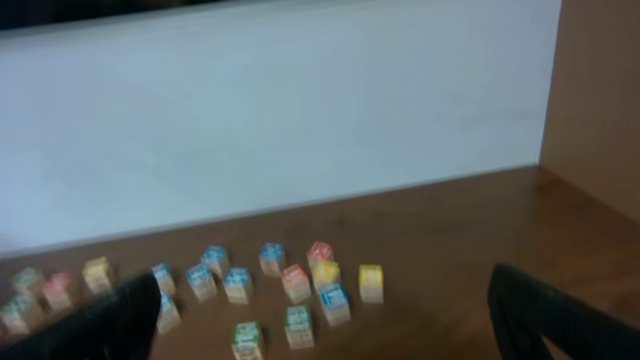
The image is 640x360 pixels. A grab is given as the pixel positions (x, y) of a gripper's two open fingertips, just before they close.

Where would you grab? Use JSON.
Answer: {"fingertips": [[83, 286], [119, 274]]}

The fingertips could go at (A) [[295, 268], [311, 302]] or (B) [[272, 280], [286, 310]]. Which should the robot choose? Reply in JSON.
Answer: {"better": "A", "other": "slips"}

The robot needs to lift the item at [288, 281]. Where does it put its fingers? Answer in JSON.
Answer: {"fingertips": [[272, 292], [310, 273]]}

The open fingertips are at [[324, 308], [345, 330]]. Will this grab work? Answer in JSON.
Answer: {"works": false, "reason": "finger_hits_object"}

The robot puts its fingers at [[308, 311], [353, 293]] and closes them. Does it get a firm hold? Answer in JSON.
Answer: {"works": true}

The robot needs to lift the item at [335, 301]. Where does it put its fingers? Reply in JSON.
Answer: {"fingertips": [[315, 313], [353, 301]]}

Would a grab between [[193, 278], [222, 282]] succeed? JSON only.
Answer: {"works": true}

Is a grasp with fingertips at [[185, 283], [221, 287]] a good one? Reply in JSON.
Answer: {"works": true}

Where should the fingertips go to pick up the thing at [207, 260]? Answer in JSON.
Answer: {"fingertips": [[199, 261], [226, 280]]}

